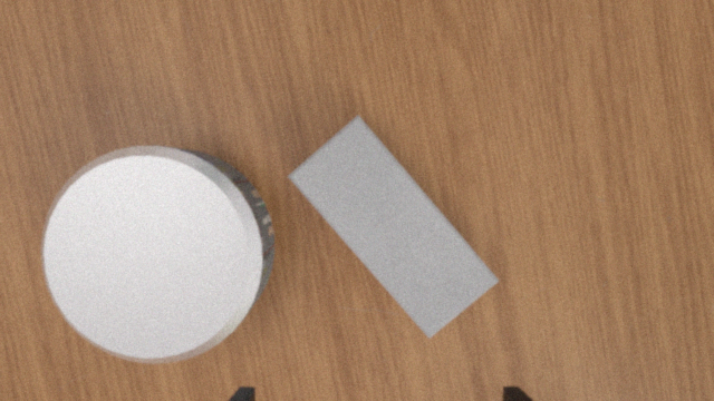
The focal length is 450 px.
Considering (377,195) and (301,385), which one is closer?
(377,195)

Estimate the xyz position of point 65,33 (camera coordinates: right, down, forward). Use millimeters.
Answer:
(-128, -73, 197)

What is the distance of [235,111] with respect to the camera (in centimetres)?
19.9

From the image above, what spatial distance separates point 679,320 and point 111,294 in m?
0.245

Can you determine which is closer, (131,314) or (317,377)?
(131,314)

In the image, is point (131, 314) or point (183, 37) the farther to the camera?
point (183, 37)

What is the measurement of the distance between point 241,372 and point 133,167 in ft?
0.345

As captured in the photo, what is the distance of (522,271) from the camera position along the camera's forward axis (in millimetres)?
205

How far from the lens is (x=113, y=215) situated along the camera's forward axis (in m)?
0.168

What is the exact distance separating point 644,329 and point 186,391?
0.213 m

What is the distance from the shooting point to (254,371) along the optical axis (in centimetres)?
20.8

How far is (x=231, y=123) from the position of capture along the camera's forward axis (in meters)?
0.200

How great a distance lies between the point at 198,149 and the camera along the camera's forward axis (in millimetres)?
201

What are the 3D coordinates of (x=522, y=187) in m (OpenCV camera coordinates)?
(0.074, -0.006, 0.202)

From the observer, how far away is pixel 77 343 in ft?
0.680

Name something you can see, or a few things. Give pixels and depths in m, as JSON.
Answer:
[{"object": "block", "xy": [393, 227], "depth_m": 0.182}, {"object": "can", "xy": [156, 252], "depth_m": 0.169}]

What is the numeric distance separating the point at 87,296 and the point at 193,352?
0.045 meters

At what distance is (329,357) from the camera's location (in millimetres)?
208
